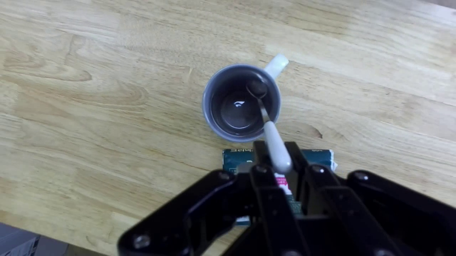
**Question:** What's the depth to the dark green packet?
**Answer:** 38.0 cm

